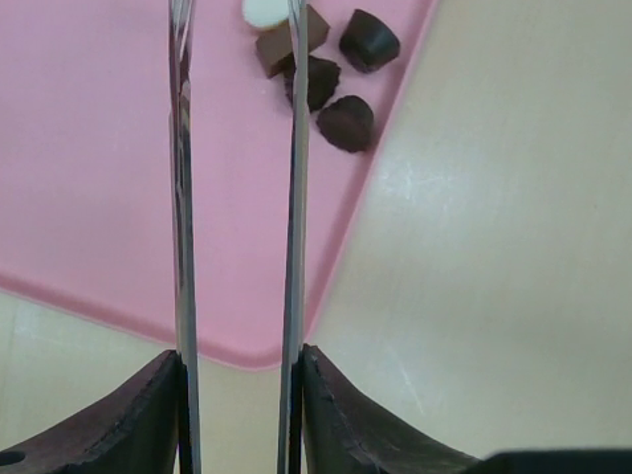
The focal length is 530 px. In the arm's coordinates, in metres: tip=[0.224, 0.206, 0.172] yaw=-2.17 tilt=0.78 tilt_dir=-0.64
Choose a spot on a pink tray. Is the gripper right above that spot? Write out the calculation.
Pink tray: pixel (43, 204)
Going straight down, the gripper lands at: (241, 303)
Gap right in the picture ≈ -0.105 m
Gap up in the picture ≈ 0.057 m
Picture right, in the arm's axes = (cos(yaw), sin(yaw)) = (cos(-2.17), sin(-2.17)) = (-0.564, -0.826)
Picture up, in the arm's axes = (-sin(yaw), cos(yaw)) = (0.826, -0.564)
Move = gap right · picture right + gap up · picture up = -0.105 · (-0.564, -0.826) + 0.057 · (0.826, -0.564) = (0.106, 0.055) m
New position = tip + move = (0.224, 0.206) + (0.106, 0.055) = (0.330, 0.261) m
Length of the move = √(0.106² + 0.055²) = 0.119 m
Lined up (within 0.02 m)? 0.119 ≥ 0.02, so no
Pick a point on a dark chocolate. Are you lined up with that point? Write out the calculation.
Dark chocolate: pixel (370, 44)
Going straight down, the gripper lands at: (241, 303)
Gap right in the picture ≈ 0.063 m
Gap up in the picture ≈ 0.126 m
Picture right, in the arm's axes = (cos(yaw), sin(yaw)) = (cos(-2.17), sin(-2.17)) = (-0.564, -0.826)
Picture up, in the arm's axes = (-sin(yaw), cos(yaw)) = (0.826, -0.564)
Move = gap right · picture right + gap up · picture up = 0.063 · (-0.564, -0.826) + 0.126 · (0.826, -0.564) = (0.069, -0.123) m
New position = tip + move = (0.224, 0.206) + (0.069, -0.123) = (0.293, 0.083) m
Length of the move = √(0.069² + (-0.123)²) = 0.141 m
Lined up (within 0.02 m)? 0.141 ≥ 0.02, so no
